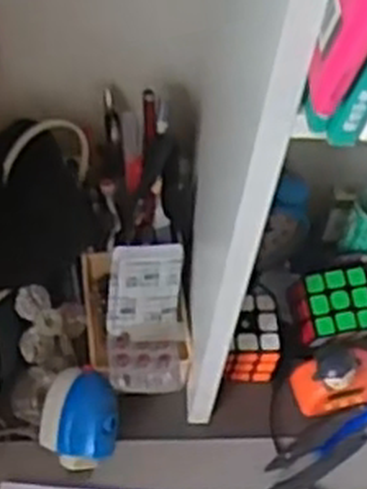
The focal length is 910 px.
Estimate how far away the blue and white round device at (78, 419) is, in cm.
72.7
